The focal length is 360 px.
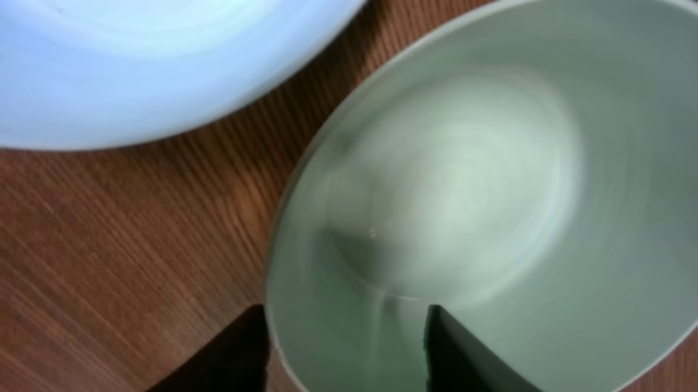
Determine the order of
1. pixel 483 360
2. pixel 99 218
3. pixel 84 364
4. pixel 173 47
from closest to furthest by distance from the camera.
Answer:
pixel 483 360, pixel 173 47, pixel 99 218, pixel 84 364

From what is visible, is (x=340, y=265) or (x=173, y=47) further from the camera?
(x=340, y=265)

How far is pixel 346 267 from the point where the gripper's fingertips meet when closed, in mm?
31

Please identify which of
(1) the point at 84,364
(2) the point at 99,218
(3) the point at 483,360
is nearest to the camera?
(3) the point at 483,360

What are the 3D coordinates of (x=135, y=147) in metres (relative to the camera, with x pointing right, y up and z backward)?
(-0.062, 0.014, -0.102)

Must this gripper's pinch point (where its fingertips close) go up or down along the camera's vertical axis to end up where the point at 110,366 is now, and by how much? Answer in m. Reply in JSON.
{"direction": "down", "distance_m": 0.031}

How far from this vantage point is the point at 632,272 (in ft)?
0.333

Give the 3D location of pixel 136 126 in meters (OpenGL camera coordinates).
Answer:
(-0.038, 0.012, -0.062)

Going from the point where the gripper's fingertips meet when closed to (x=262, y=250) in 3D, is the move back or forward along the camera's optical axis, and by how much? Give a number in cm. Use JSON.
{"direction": "forward", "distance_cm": 2.7}

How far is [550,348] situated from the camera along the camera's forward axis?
0.112 meters

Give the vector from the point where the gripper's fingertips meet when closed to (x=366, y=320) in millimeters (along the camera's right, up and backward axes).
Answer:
(7, -10, -29)

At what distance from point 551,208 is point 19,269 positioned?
17.7cm

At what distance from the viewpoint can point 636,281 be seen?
0.329ft

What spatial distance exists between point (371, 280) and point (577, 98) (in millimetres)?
87

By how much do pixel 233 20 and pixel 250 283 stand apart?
85 mm

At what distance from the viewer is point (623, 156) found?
0.100 metres

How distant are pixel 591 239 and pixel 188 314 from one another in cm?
14.0

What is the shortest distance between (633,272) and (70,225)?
169 millimetres

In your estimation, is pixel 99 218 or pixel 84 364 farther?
pixel 84 364

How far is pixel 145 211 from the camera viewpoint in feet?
0.362

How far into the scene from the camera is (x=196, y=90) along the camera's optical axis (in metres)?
0.070

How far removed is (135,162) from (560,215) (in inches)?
5.43

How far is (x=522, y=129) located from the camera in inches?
4.44

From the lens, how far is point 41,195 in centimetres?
10.3

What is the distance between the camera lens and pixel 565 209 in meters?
0.120

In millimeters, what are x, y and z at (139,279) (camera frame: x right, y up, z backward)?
(-72, -28, -119)
